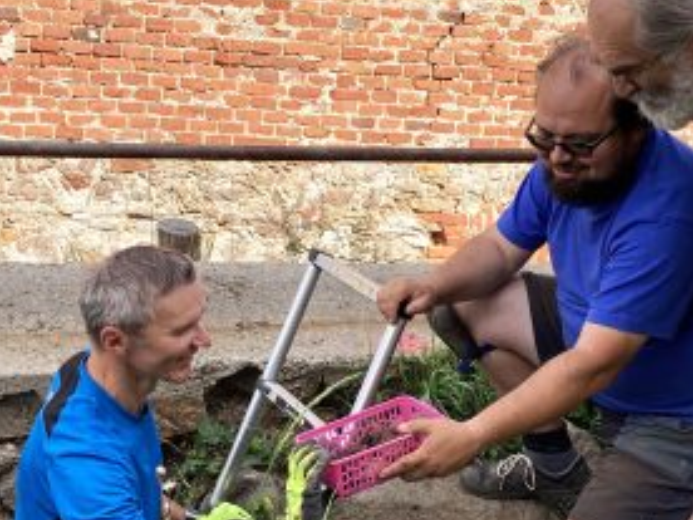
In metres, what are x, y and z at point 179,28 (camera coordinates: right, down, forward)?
(-1.10, -1.53, 8.95)

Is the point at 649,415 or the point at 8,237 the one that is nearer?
the point at 649,415

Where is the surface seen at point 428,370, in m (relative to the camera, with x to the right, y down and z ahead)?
(0.25, 0.33, 3.96)

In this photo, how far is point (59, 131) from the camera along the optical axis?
9050 millimetres

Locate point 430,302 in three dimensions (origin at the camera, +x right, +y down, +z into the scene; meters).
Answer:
(0.22, 0.11, 3.43)

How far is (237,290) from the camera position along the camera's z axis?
13.8 ft

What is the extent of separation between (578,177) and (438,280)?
0.58 metres

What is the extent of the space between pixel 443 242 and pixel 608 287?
664cm

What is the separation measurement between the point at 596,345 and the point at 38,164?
658 centimetres

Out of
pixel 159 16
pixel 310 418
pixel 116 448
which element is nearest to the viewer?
pixel 116 448

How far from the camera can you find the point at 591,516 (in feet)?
10.4

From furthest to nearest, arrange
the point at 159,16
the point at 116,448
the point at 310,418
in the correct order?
1. the point at 159,16
2. the point at 310,418
3. the point at 116,448

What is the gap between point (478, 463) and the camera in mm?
3725

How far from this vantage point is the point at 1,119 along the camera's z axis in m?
8.95

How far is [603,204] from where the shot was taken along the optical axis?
3.08 m

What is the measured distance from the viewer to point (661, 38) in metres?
2.53

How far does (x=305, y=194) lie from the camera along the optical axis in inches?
370

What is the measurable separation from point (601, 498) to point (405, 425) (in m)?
0.60

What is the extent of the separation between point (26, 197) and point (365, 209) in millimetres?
2315

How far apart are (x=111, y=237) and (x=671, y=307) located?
6719 millimetres

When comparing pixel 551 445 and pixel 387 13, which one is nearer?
pixel 551 445

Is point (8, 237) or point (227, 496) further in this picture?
point (8, 237)

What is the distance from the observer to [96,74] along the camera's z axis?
8.99m
